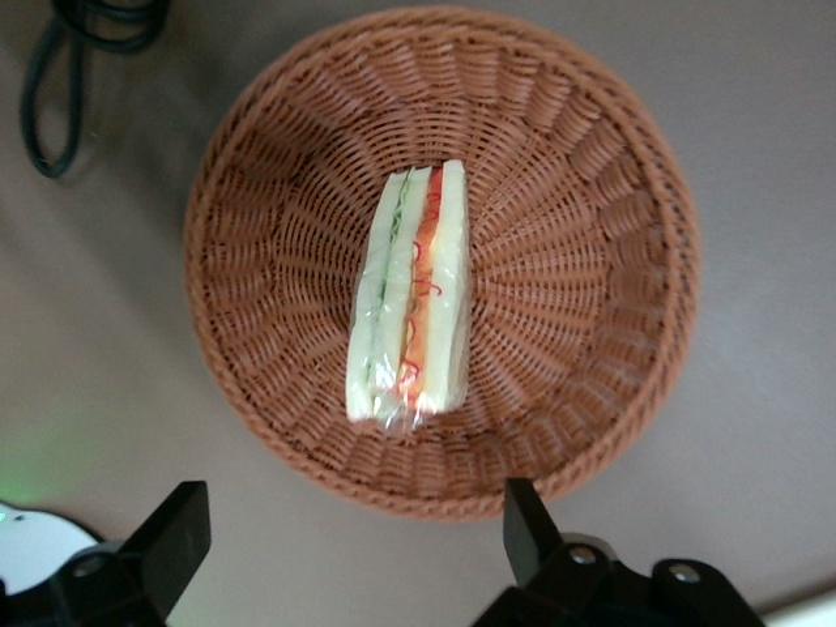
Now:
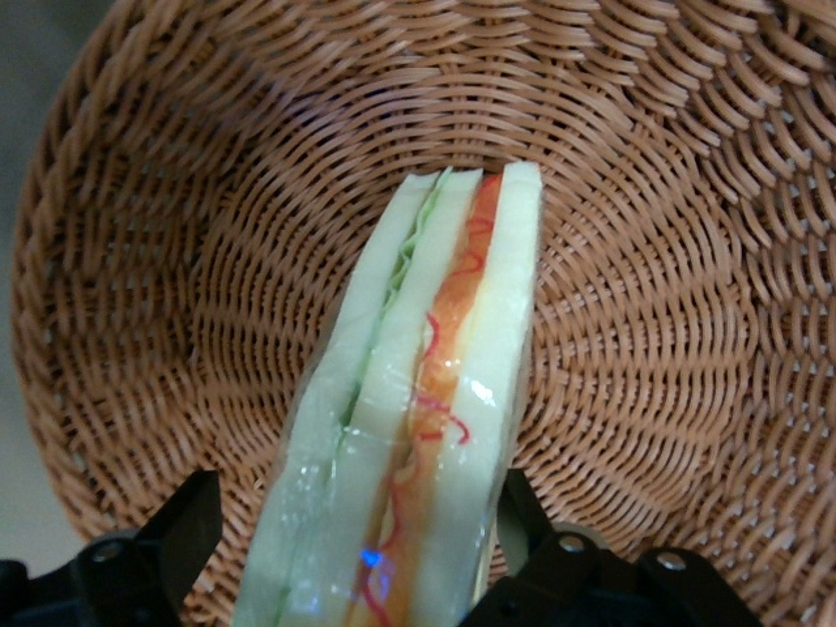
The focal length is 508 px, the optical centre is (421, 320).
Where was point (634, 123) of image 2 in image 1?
[527, 137]
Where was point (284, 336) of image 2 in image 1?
[330, 272]
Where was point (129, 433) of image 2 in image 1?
[244, 332]
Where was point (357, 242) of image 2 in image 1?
[371, 213]
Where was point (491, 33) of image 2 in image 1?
[442, 90]
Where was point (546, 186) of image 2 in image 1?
[477, 176]
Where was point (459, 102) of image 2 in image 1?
[426, 130]
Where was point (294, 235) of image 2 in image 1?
[335, 211]
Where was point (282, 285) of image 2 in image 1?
[329, 241]
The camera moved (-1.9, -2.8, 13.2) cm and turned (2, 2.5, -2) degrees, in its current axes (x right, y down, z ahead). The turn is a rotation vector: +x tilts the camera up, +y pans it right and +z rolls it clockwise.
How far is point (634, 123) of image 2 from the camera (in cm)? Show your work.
In image 1: (527, 137)
Lens distortion: small
Corrected for the turn = (527, 137) rotated by (-2, -2.5, 2) degrees = (509, 162)
Parallax in x = 509 - 634 = -125 px
Pixels from centre = 509 - 421 = 88 px
Depth = (focal length * move right - pixels from centre * move ahead) / parallax = (508 * (-1.9) - 88 * 13.2) / (-125) = (-965.2 - 1161.6) / (-125) = -2126.8 / (-125) = 17.0 cm
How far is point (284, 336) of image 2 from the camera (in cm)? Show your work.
In image 1: (330, 272)
Lens distortion: small
Corrected for the turn = (330, 272) rotated by (-2, -2.5, 2) degrees = (309, 286)
Parallax in y = 286 - 336 = -50 px
Pixels from centre = 286 - 320 = -34 px
Depth = (focal length * move down - pixels from centre * move ahead) / parallax = (508 * (-2.8) - (-34) * 13.2) / (-50) = (-1422.4 - (-448.8)) / (-50) = -973.6 / (-50) = 19.5 cm
